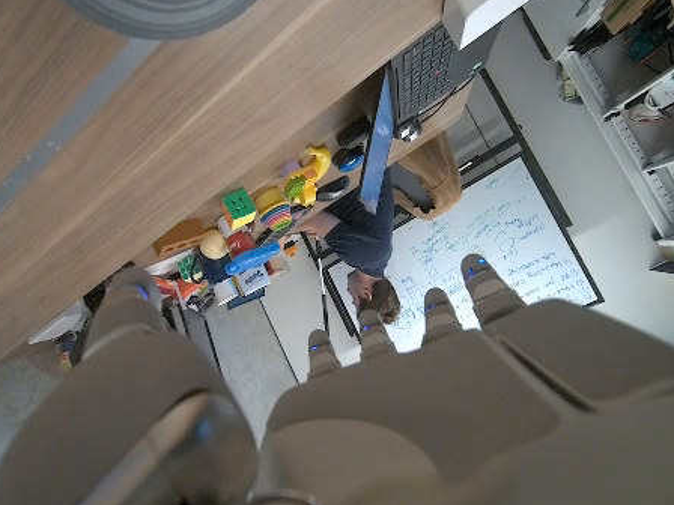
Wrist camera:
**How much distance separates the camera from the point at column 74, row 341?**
around 34.6 inches

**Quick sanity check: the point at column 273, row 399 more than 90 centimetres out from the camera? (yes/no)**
yes

